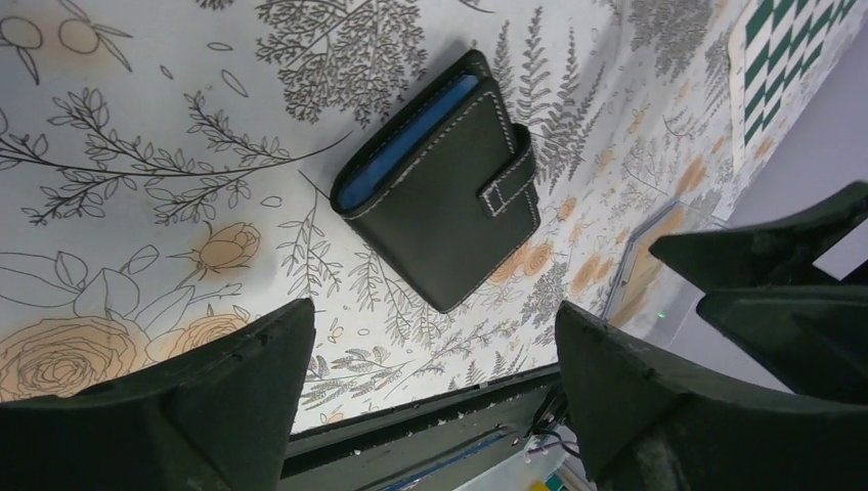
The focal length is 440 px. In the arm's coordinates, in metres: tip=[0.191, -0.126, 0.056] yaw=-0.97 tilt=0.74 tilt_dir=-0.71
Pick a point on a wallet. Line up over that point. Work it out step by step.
Wallet: at (435, 198)
Going straight down, the gripper lands at: (351, 239)
Gap right in the picture ≈ 0.026 m
Gap up in the picture ≈ 0.019 m
Picture right, in the arm's axes = (cos(yaw), sin(yaw)) = (cos(-0.97), sin(-0.97)) = (0.565, -0.825)
Picture up, in the arm's axes = (-sin(yaw), cos(yaw)) = (0.825, 0.565)
Move = gap right × picture right + gap up × picture up = 0.026 × (0.565, -0.825) + 0.019 × (0.825, 0.565) = (0.030, -0.011) m
Goal = tip + move = (0.191, -0.126) + (0.030, -0.011) = (0.221, -0.137) m
Length of the move = √(0.030² + (-0.011)²) = 0.032 m
Already lined up (within 0.02 m)? 0.032 ≥ 0.02, so no
